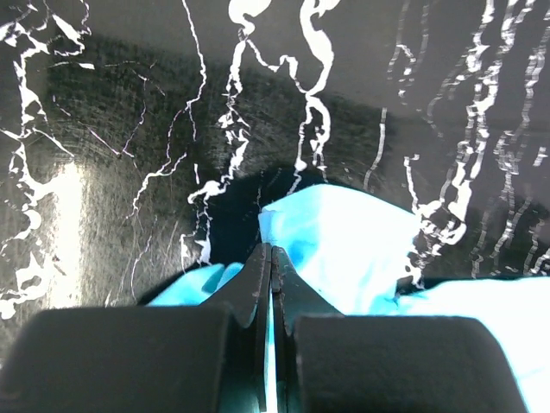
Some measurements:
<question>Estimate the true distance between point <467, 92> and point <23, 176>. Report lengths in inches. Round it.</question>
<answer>11</answer>
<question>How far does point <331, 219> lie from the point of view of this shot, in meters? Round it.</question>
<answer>0.22</answer>
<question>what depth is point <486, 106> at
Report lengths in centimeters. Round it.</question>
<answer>24</answer>
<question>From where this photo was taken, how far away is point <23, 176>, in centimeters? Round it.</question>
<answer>17</answer>
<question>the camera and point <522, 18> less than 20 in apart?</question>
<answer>Yes.</answer>
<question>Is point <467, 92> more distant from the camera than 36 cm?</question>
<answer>No.</answer>
